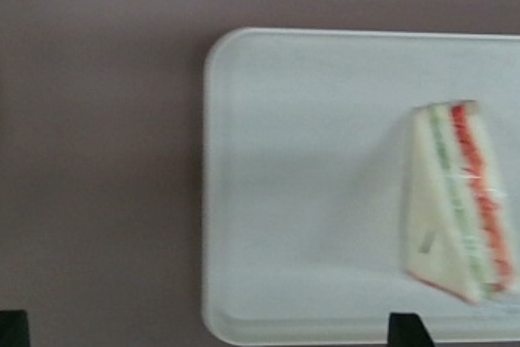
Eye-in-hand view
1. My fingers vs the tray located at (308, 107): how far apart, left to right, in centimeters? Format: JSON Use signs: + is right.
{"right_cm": 5.1}
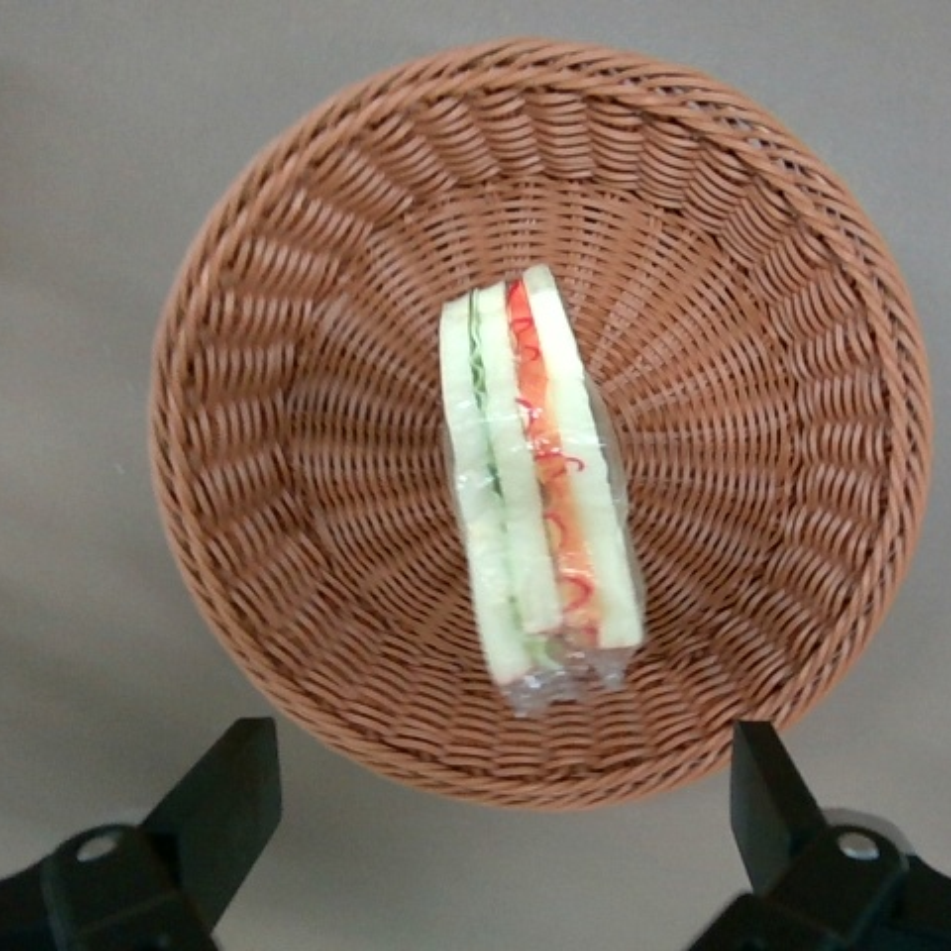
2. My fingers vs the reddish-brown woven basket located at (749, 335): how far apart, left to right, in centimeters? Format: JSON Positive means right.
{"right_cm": 8.7}
